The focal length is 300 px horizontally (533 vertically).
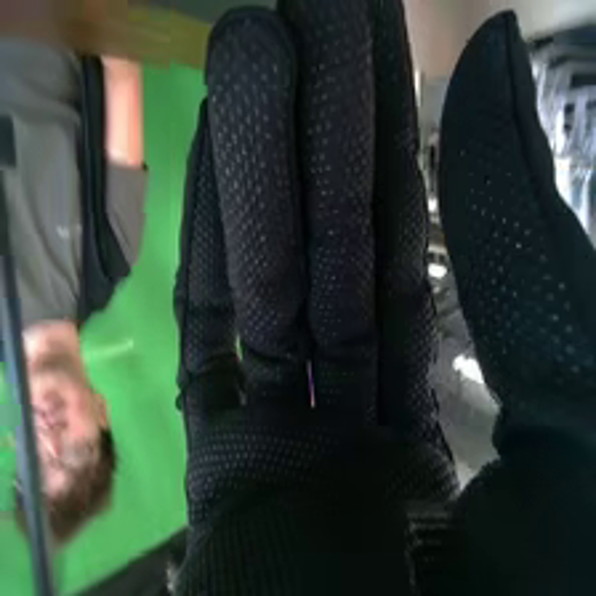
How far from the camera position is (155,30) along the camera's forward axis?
263mm

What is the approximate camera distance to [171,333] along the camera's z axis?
128.8cm

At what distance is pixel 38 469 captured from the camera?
362mm

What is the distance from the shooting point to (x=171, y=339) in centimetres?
129.1
